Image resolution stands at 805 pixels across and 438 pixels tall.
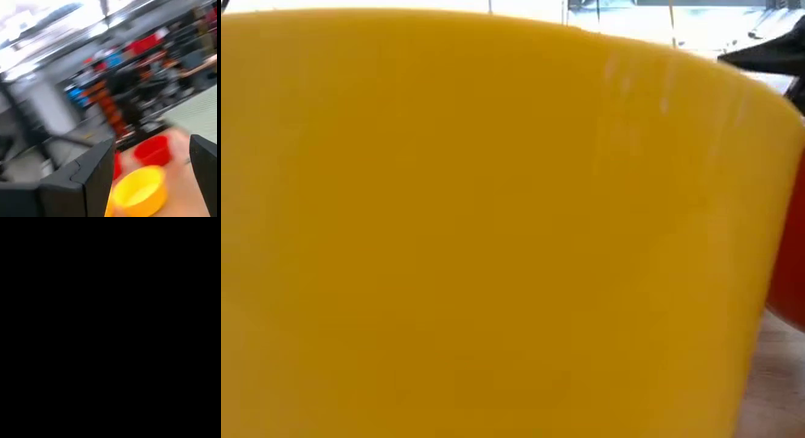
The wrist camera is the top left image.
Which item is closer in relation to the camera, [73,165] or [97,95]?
[73,165]

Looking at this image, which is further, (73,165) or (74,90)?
(74,90)

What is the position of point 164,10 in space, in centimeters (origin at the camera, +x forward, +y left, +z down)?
(400.9, -118.5, -205.8)

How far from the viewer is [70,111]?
429.4cm

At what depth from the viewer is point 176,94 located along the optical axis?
2656mm

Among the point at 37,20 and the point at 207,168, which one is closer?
the point at 207,168

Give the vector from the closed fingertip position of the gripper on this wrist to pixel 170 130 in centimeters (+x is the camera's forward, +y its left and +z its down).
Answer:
(61.5, -21.2, 6.4)

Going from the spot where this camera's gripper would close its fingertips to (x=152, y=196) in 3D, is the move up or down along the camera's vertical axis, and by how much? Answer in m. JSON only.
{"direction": "down", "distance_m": 0.141}

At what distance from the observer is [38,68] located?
421.0cm

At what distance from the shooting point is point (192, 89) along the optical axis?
268.2 centimetres

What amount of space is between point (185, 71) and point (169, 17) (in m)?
1.980

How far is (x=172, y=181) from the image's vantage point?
43.0 centimetres

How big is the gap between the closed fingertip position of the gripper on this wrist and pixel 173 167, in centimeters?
41.9

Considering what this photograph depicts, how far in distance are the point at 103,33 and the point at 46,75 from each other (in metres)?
1.466

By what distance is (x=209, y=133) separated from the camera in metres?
0.267

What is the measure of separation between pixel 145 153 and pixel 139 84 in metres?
0.215

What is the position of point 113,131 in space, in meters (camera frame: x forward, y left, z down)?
(2.925, -0.075, 0.336)

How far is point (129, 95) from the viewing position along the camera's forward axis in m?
0.624

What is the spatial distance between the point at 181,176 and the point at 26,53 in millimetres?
4340

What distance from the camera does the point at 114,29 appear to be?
4093 mm

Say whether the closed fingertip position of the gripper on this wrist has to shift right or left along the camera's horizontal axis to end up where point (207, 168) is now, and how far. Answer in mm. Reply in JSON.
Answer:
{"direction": "right", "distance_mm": 19}

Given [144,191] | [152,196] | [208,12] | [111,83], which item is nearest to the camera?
[152,196]

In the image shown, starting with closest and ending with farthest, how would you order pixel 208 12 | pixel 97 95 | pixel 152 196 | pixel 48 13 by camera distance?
1. pixel 152 196
2. pixel 97 95
3. pixel 208 12
4. pixel 48 13

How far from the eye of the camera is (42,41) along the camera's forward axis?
13.571 ft

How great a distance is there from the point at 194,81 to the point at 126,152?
92.33 inches

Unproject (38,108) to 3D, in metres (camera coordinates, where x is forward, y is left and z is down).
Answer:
(4.322, 1.448, 0.008)

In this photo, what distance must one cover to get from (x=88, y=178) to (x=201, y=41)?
304.0 centimetres
